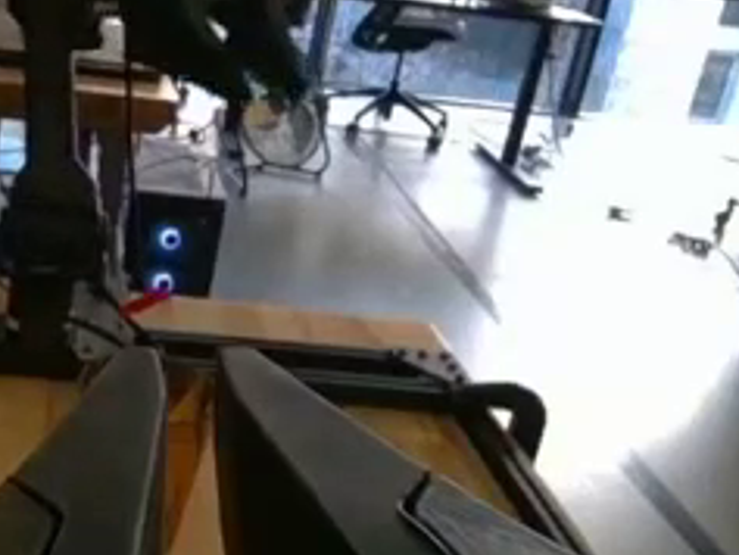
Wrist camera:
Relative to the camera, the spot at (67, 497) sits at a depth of 7 centimetres.
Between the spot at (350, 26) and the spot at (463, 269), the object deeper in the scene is the spot at (350, 26).
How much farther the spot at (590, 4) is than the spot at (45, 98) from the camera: 406 centimetres.
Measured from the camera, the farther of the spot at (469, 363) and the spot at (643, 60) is the spot at (643, 60).
